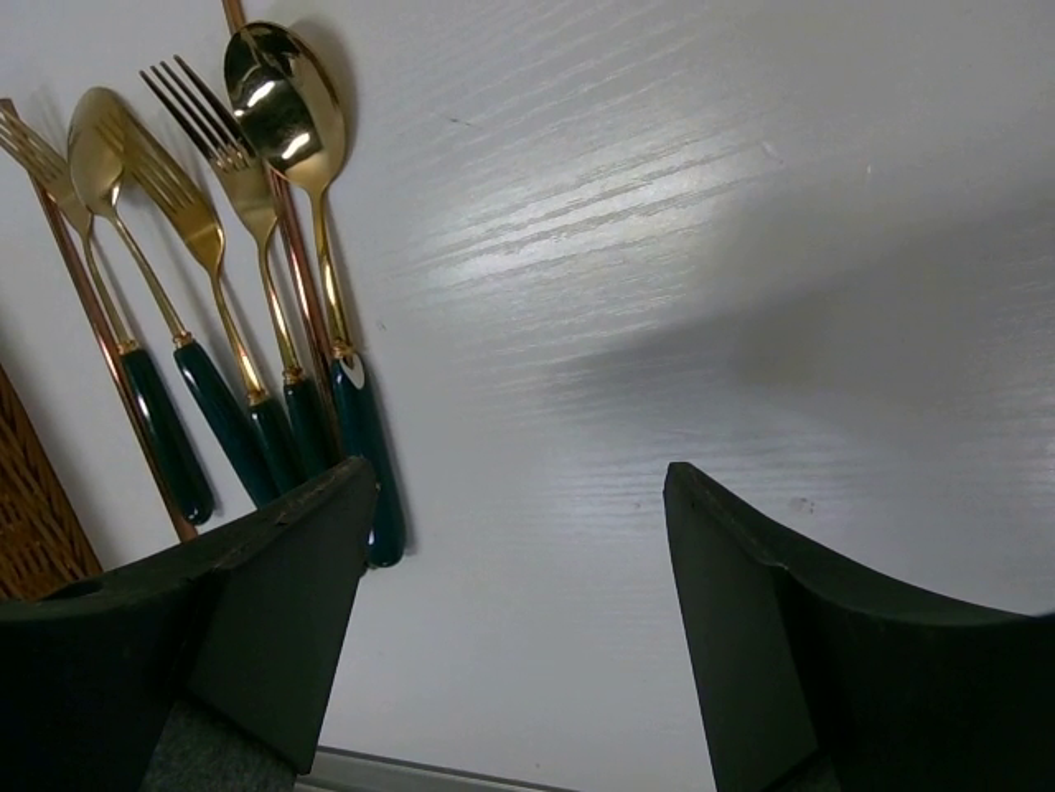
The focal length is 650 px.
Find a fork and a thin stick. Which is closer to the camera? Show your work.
Fork: pixel (152, 165), depth ~ 23.3 cm
Thin stick: pixel (60, 231), depth ~ 27.7 cm
Comparison: 23.3 < 27.7
Closer: fork
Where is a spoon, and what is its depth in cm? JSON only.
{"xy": [281, 89], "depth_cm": 18.3}
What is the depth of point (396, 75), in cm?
18.2
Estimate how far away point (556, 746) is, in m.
0.249
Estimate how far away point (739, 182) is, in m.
0.151
